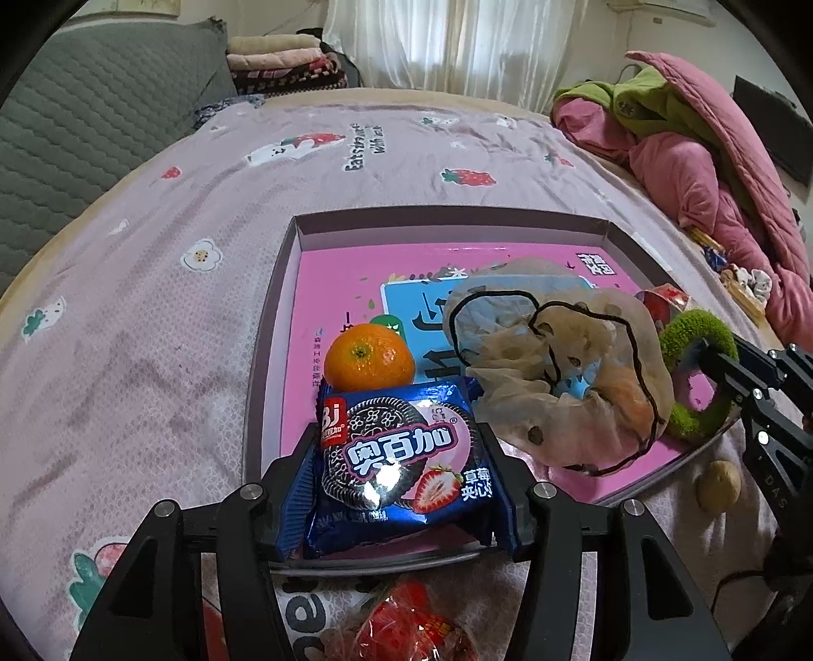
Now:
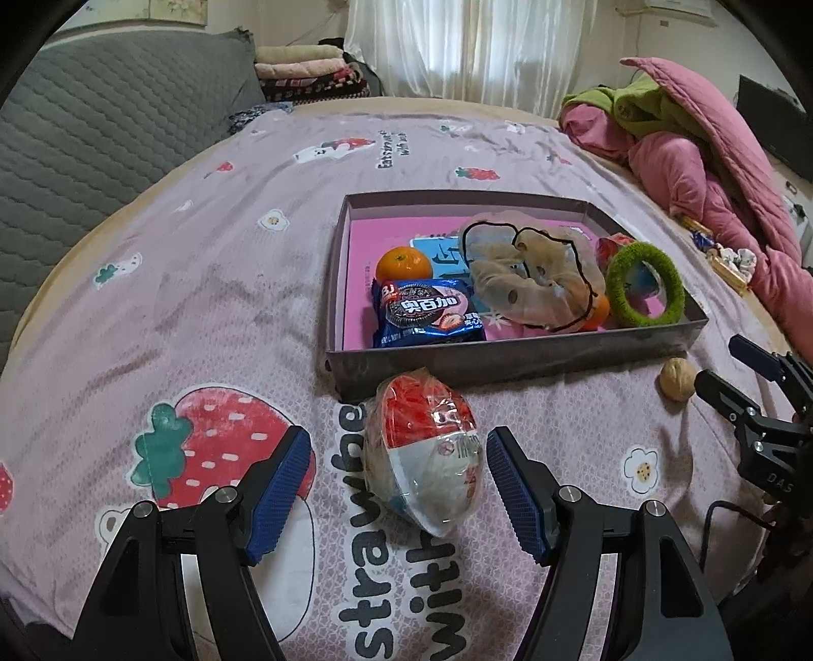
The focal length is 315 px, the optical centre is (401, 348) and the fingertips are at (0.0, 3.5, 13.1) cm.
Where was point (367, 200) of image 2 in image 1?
[324, 222]
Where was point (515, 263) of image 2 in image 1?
[536, 361]
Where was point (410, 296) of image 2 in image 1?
[366, 431]
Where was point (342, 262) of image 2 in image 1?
[278, 334]
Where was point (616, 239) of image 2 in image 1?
[665, 296]
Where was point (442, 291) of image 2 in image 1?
[427, 414]
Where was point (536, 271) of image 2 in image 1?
[568, 364]
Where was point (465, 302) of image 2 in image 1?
[465, 441]
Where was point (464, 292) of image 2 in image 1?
[464, 412]
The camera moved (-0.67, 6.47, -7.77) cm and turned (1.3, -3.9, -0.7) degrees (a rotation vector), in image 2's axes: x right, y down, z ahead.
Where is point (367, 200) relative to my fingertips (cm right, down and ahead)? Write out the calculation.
In image 1: (324, 222)
Lens distortion: too large to triangulate
Depth by eye ≈ 30.5 cm
Right of the camera ≈ -3.6 cm
Down from the camera ≈ -15.7 cm
From the fingertips = (right, down, depth) - fingertips = (-3.6, -15.7, 30.5) - (0.0, 3.5, 13.1) = (-3.6, -19.2, 17.4) cm
Would closing now pinch that exact spot? no
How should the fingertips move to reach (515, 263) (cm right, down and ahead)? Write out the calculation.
In image 1: (536, 361)
Lens distortion: small
Corrected for the turn = (536, 361) rotated by (-1.3, 3.9, 0.7) degrees = (562, 371)
Disparity in y = 371 - 263 = 108 px
Pixels from centre = 371 - 348 = 23 px
Depth = (focal length * move down - pixels from centre * move ahead) / disparity = (315 * 6.47 - 23 * (-7.77)) / 108 = (2038.05 - (-178.71)) / 108 = 2216.76 / 108 = 20.5 cm
Right of the camera ≈ 8.0 cm
Down from the camera ≈ -6.0 cm
From the fingertips = (right, down, depth) - fingertips = (8.0, -6.0, 20.5) - (0.0, 3.5, 13.1) = (8.0, -9.5, 7.4) cm
Would closing now pinch that exact spot? no
